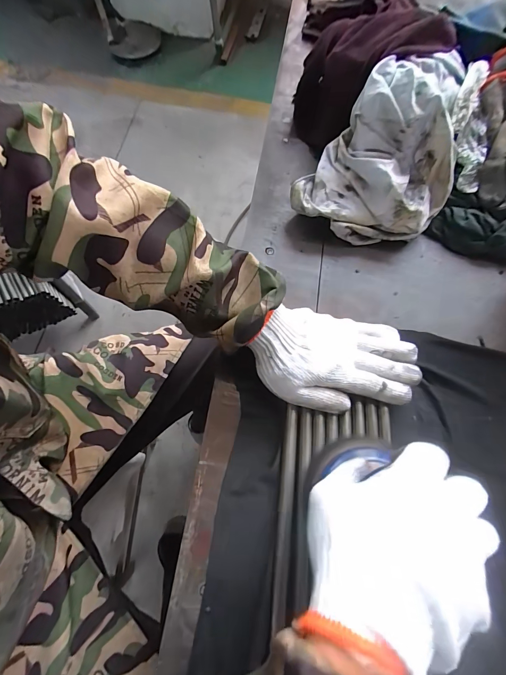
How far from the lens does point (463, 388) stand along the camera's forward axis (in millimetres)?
355

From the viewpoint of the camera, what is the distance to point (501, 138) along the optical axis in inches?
16.16

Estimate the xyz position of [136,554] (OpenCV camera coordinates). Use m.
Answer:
(-0.313, 0.584, 0.836)

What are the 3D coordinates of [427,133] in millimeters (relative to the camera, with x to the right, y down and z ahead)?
(216, -253, 384)

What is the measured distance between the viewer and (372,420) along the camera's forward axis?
0.328m

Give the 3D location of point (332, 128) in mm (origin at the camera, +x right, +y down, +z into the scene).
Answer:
(111, -291, 432)

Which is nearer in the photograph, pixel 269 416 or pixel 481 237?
pixel 269 416

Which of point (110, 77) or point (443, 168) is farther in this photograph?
point (110, 77)

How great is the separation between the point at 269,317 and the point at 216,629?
0.894ft

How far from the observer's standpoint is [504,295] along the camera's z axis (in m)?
0.401

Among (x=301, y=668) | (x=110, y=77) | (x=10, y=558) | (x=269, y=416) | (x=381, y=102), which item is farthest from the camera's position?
(x=110, y=77)

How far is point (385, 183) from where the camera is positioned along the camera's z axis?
37.5cm

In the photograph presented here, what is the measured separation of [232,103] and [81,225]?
151.0 cm

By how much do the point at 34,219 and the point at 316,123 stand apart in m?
0.409

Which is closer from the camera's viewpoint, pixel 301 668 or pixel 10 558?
pixel 301 668

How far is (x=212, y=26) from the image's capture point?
4.316 ft

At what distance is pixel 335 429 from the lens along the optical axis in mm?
319

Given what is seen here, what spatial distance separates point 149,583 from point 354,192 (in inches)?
39.17

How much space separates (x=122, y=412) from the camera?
1.303 ft

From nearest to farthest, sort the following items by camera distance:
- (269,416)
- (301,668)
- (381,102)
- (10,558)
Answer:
(301,668), (10,558), (269,416), (381,102)

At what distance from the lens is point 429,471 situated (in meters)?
0.221

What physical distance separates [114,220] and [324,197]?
0.897 feet

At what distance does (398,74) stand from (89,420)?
0.555 m
